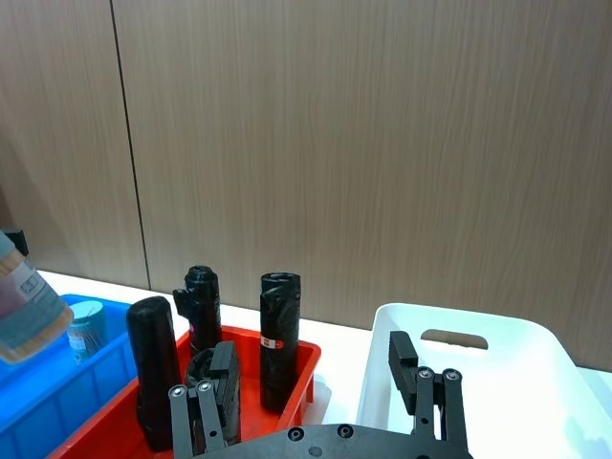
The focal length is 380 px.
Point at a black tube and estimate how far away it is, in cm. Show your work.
Location: (279, 298)
Opposite edges: (261, 342), (296, 342)
Apparent span = 296 − 261 = 35 px
Real span ≈ 4.0 cm
Distance = focal length × real span ÷ apparent span = 380 × 4.0 ÷ 35 = 43.4 cm
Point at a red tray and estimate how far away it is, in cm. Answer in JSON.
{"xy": [111, 434], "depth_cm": 35.9}
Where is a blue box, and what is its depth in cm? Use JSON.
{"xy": [50, 394], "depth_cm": 37.6}
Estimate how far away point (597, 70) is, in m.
0.43
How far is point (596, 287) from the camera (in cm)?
49.6
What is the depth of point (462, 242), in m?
0.53
